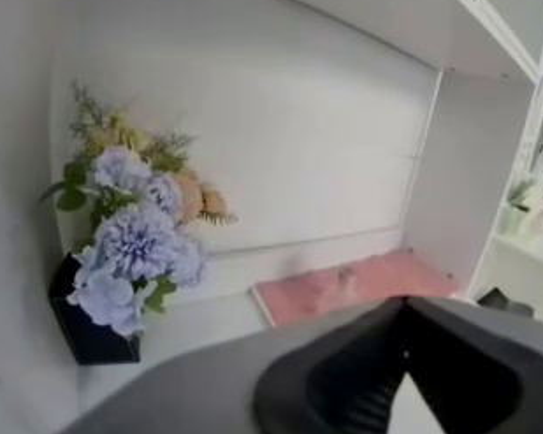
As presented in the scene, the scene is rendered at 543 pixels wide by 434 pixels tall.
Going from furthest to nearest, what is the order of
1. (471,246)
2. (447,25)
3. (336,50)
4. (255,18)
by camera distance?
1. (471,246)
2. (336,50)
3. (255,18)
4. (447,25)

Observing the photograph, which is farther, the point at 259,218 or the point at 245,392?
the point at 259,218

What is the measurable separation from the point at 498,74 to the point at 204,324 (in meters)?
0.713

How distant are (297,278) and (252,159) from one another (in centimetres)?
26.8

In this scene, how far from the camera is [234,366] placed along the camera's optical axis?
7.5 cm

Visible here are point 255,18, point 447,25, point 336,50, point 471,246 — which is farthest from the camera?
point 471,246

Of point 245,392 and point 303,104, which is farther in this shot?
point 303,104

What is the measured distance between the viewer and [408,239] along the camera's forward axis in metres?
0.642

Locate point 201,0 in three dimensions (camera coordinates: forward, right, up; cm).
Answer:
(32.1, -12.5, 28.6)

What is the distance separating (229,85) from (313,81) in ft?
0.476

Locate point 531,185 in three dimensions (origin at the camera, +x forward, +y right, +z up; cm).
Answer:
(70.4, 100.7, 9.0)

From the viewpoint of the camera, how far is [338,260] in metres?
0.621

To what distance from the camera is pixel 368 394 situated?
84 millimetres

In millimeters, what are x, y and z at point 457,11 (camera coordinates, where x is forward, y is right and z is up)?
(189, 188, 234)

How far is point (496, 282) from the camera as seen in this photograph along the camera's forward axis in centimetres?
81.2

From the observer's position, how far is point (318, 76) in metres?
0.427

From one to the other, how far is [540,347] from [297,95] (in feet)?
1.509

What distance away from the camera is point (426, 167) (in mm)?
559

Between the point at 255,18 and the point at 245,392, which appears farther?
the point at 255,18

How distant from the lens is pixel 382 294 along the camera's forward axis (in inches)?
20.44

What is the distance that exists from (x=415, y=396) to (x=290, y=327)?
38.9 centimetres

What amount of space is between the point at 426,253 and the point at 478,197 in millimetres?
211

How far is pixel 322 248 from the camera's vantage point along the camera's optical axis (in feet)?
1.930
